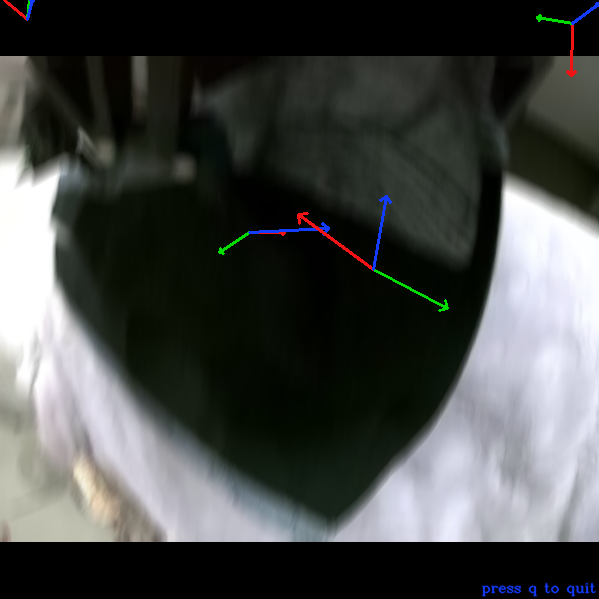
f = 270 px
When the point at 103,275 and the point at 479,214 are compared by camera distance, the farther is the point at 103,275.
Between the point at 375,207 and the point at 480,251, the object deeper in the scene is the point at 375,207.
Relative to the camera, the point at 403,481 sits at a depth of 161 millimetres.
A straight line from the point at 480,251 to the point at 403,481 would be 171 millimetres long.
